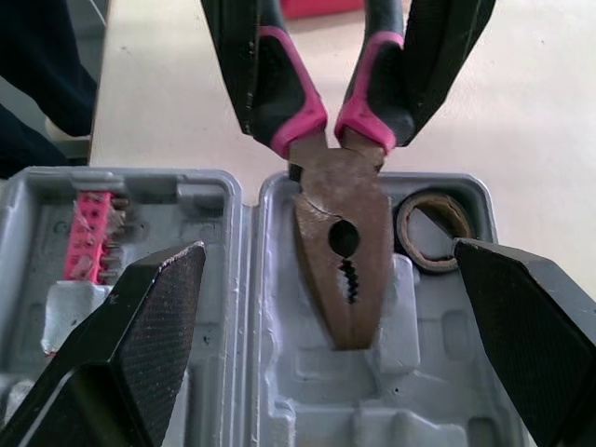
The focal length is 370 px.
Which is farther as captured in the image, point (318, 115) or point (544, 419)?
point (318, 115)

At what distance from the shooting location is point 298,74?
0.11 metres

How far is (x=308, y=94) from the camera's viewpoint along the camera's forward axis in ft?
0.34

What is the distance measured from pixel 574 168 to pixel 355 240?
195 mm

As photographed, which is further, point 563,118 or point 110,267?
point 563,118

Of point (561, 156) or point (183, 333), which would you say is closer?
point (183, 333)

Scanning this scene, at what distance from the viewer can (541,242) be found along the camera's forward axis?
200 millimetres

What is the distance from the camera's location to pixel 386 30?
115mm

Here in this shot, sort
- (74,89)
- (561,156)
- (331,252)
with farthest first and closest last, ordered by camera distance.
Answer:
(74,89) > (561,156) > (331,252)

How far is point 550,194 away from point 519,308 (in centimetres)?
17.4

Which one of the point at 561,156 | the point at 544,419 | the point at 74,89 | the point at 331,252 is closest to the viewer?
the point at 544,419

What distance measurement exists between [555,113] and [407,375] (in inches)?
7.35

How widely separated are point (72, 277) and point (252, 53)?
0.14 m

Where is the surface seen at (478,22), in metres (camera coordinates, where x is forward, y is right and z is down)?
(0.093, 0.046, -0.052)

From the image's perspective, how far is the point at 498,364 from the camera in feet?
0.27

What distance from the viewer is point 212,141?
214 millimetres

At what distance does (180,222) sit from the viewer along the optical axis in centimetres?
19.2

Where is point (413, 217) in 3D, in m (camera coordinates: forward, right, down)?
(0.195, 0.062, -0.005)

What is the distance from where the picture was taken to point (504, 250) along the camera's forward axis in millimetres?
82

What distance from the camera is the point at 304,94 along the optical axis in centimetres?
10.5

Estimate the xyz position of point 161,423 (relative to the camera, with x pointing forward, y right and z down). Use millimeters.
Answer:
(70, -26, 38)

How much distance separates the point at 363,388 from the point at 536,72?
0.23 m
